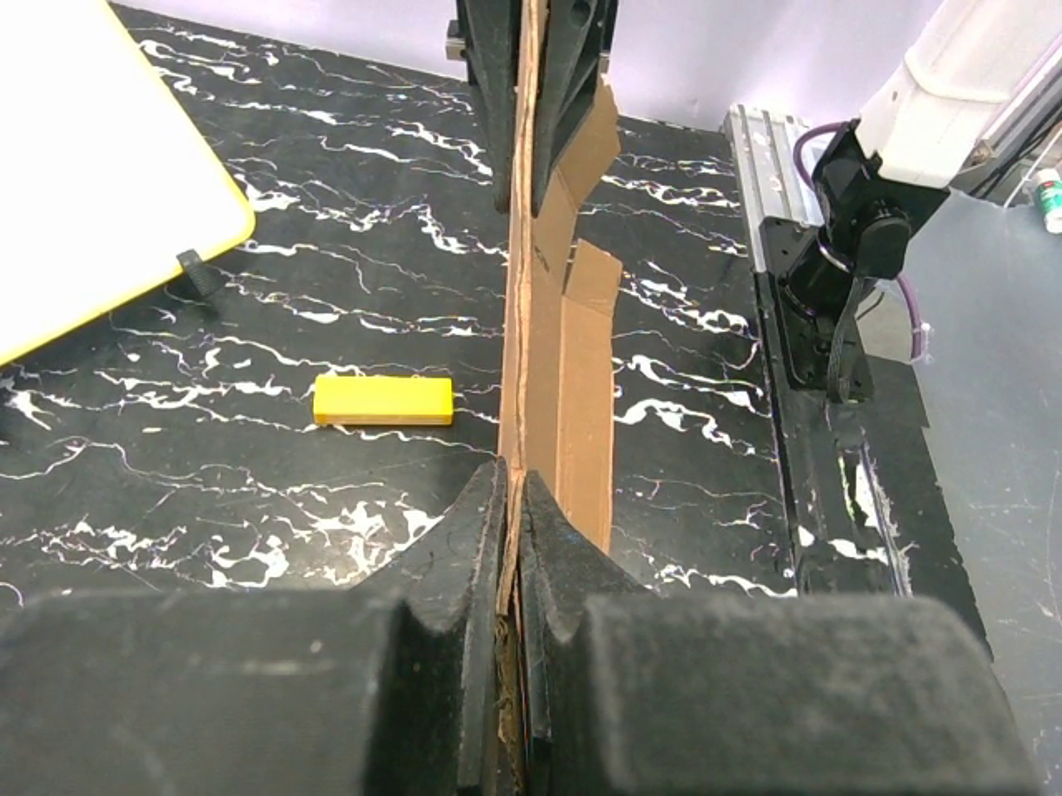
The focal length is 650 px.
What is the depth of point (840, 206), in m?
0.455
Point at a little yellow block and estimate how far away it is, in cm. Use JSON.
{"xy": [344, 398], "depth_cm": 41.3}
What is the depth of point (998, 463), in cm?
49.9
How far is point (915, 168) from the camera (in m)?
0.416
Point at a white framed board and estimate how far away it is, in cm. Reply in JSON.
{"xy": [116, 189], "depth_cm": 41.9}
